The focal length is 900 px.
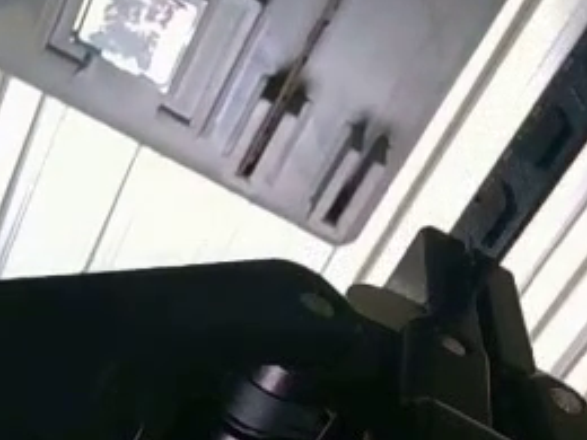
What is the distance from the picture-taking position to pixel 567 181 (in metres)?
0.344

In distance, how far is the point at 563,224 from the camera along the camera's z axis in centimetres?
35.2

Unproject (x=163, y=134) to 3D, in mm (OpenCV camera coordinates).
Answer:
(-47, -31, 348)

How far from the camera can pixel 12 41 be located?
344 millimetres

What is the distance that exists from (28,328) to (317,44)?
0.830ft

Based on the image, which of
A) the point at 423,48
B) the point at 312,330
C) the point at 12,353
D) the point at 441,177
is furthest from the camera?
the point at 441,177

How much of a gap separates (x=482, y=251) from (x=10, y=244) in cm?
28.2

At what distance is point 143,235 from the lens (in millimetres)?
378

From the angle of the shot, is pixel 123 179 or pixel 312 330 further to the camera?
pixel 123 179

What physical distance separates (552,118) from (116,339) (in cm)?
7.9

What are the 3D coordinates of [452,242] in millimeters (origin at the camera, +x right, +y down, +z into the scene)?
(27, 4, 152)

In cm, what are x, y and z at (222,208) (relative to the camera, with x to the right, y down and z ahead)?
(-2.8, -0.4, 36.8)

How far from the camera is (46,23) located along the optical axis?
33.3 centimetres

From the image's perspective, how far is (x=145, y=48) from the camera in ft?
1.071

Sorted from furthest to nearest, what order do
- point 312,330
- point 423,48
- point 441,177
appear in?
1. point 441,177
2. point 423,48
3. point 312,330

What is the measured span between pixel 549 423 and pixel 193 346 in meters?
0.047

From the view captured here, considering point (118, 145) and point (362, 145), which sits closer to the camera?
point (362, 145)

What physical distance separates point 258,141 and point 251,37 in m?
0.036

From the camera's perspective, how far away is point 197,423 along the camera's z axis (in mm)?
102

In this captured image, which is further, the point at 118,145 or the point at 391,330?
the point at 118,145

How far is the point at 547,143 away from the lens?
0.138 metres

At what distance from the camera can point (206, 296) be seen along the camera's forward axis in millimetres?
103

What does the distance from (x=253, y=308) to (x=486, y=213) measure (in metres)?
0.058
